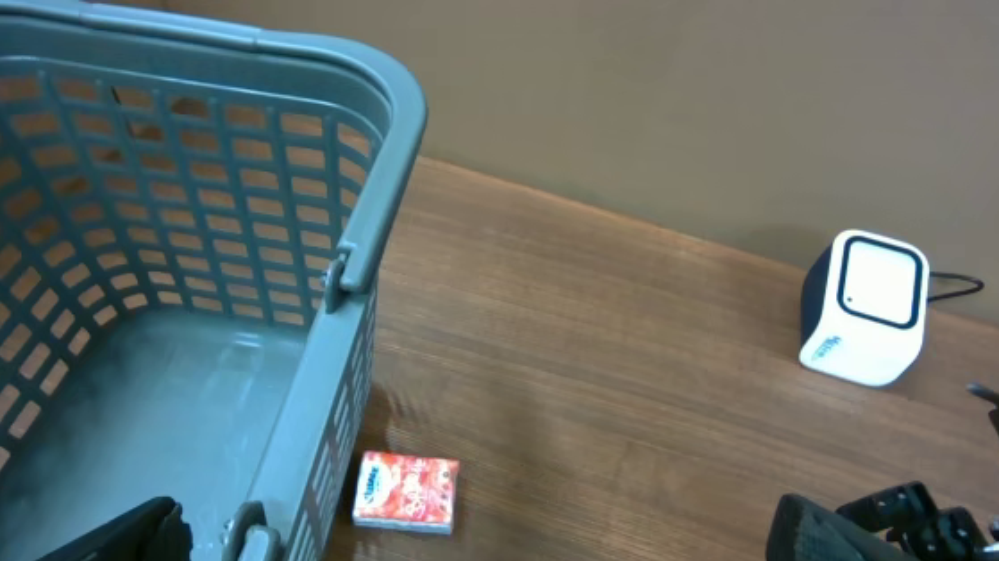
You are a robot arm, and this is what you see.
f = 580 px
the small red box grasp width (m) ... 0.07
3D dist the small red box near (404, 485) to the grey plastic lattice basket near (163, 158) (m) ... 0.28
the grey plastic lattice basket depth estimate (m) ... 0.39
